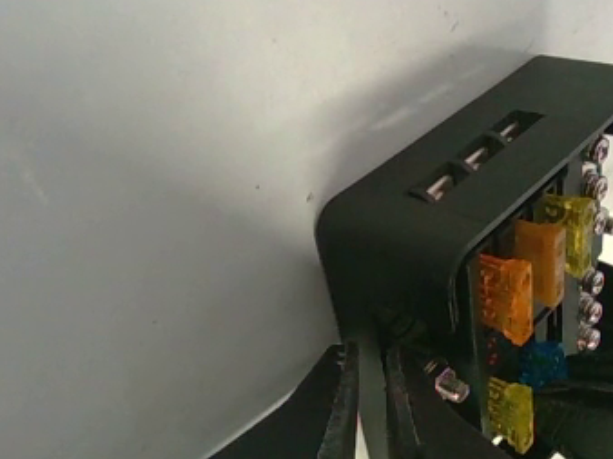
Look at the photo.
the small yellow fuse located at [508, 400] horizontal side vs hand: right
end effector to the blue fuse located at [541, 358] axial: 6 mm
required lateral move for the blue fuse located at [541, 358]: right
